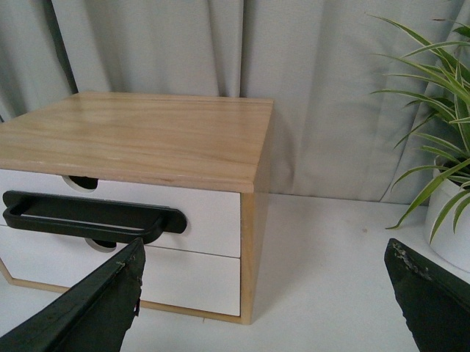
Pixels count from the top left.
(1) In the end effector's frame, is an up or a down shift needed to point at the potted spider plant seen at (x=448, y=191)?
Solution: down
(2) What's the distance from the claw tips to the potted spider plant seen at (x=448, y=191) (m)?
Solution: ~0.428 m
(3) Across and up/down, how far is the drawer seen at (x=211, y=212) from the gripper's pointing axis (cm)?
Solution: 3.1 cm to the left; 9.4 cm down
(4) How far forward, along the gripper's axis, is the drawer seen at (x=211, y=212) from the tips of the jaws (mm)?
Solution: ~146 mm
